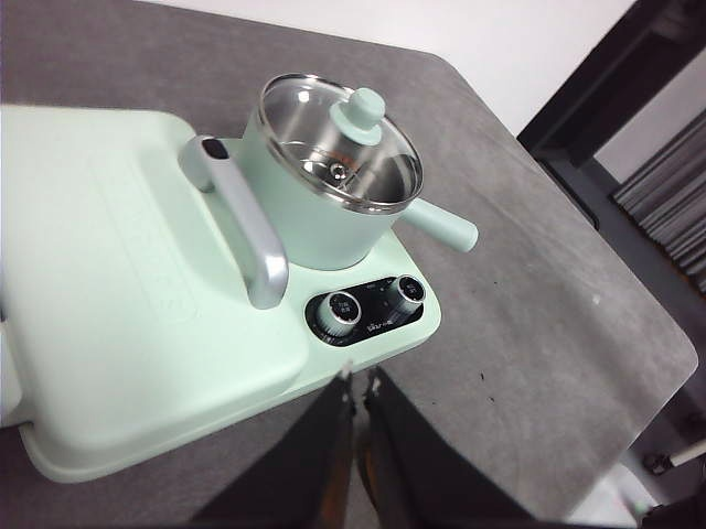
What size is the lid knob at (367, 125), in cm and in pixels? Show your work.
True size ≈ 4.3 cm
Edges: (349, 96), (378, 142)
Size in the image = √((378 − 349)² + (142 − 96)²) = 54 px
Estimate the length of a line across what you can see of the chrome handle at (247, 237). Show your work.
True size ≈ 13.7 cm
Edges: (196, 137), (280, 300)
Size in the image = √((280 − 196)² + (300 − 137)²) = 183 px
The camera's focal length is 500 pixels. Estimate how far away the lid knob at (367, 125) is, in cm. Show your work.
Depth = focal length × true size ÷ size in the image = 500 × 4.3 ÷ 54 = 39.8 cm
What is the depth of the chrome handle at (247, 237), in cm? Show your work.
Depth = focal length × true size ÷ size in the image = 500 × 13.7 ÷ 183 = 37.4 cm
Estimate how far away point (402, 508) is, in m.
0.080
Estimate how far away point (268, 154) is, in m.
0.382
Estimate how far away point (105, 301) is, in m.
0.299
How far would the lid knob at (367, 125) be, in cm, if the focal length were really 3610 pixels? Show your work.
Depth = focal length × true size ÷ size in the image = 3610 × 4.3 ÷ 54 = 287.5 cm
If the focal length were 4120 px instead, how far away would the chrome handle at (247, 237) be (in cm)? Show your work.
Depth = focal length × true size ÷ size in the image = 4120 × 13.7 ÷ 183 = 308.4 cm
